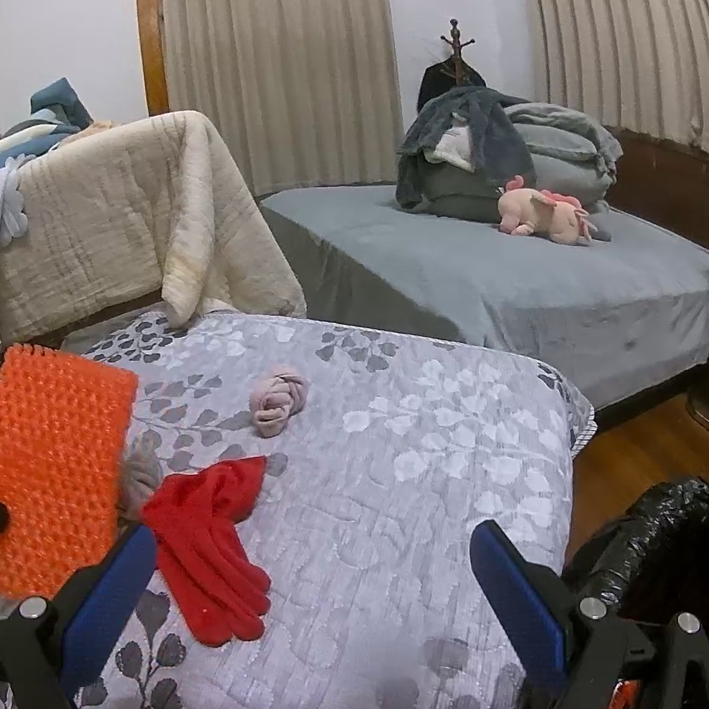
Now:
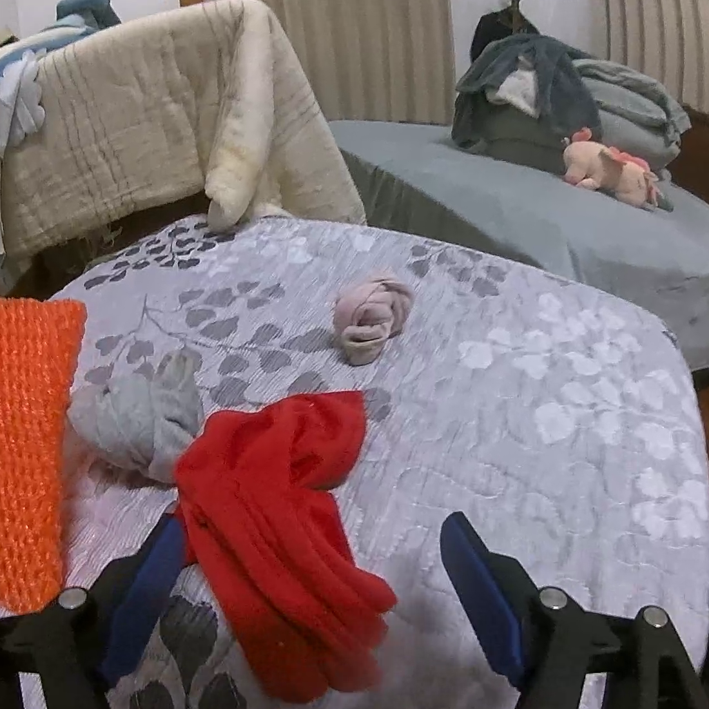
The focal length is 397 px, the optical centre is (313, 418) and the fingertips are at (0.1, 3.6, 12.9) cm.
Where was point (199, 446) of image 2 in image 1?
[156, 497]
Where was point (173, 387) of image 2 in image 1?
[139, 459]
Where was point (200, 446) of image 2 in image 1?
[157, 497]
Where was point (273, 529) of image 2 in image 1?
[197, 541]
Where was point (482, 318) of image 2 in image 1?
[368, 390]
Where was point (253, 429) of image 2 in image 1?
[192, 485]
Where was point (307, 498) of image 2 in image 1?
[221, 526]
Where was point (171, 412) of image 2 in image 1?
[139, 476]
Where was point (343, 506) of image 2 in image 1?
[247, 531]
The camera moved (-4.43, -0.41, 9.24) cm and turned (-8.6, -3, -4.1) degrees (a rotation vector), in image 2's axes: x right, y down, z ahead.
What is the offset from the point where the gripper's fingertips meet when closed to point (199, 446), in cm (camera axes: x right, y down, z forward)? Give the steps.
Match in image 1: (156, 497)
Lens distortion: too large to triangulate
Depth by eye: about 15.6 cm
Right of the camera = (x - centre x) * depth / focal length = (199 - 313) * 15.6 / 397 = -4.5 cm
Down from the camera = (y - centre y) * depth / focal length = (446 - 418) * 15.6 / 397 = 1.1 cm
From the fingertips = (right, down, depth) - fingertips = (-4.5, 1.1, 15.6) - (0.1, 3.6, 12.9) = (-4.6, -2.5, 2.7) cm
Would the fingertips close on that exact spot? no
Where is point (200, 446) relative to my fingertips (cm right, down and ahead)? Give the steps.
Match in image 1: (157, 497)
Lens distortion: too large to triangulate
Depth by eye: about 15.6 cm
Right of the camera: about -4.6 cm
Down from the camera: about 1.1 cm
From the fingertips = (right, down, depth) - fingertips = (-4.6, 1.1, 15.6) - (0.1, 3.6, 12.9) = (-4.7, -2.5, 2.7) cm
Would the fingertips close on that exact spot? no
